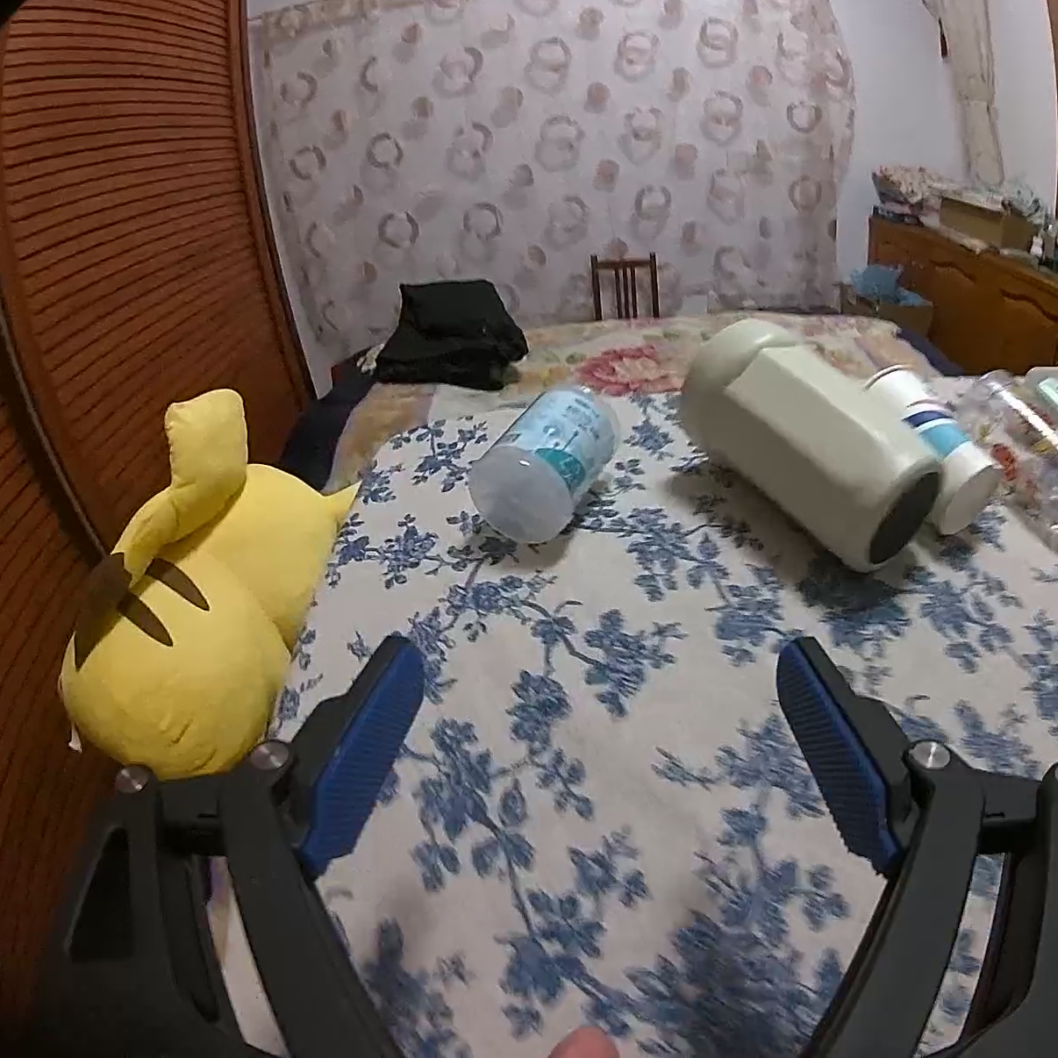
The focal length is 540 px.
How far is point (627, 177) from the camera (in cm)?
174.1
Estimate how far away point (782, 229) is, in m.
1.869
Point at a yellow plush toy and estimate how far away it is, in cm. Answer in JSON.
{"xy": [190, 620], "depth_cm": 37.7}
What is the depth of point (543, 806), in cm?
16.4
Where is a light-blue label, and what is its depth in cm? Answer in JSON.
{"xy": [565, 430], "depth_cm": 27.4}
